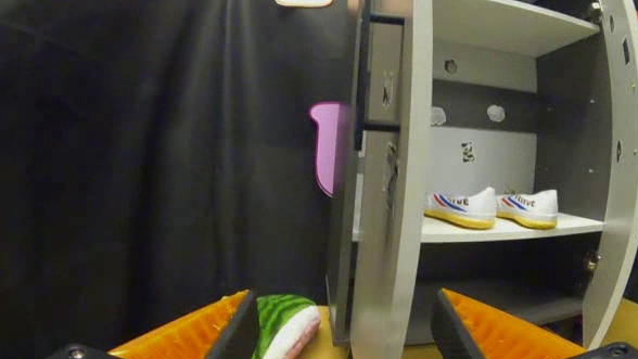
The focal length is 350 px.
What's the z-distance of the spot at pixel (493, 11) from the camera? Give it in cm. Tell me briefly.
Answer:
It's roughly 52.5cm from the lens.
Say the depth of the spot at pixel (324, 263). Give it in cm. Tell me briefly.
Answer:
Its depth is about 98.3cm.
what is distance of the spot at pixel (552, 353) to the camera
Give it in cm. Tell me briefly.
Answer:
I'd estimate 8.1cm.
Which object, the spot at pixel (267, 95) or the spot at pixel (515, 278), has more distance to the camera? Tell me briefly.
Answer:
My answer is the spot at pixel (267, 95).
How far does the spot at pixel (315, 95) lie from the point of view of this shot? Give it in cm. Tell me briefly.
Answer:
Roughly 92.2cm.
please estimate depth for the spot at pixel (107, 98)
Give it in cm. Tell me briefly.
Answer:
Depth: 50.4cm.
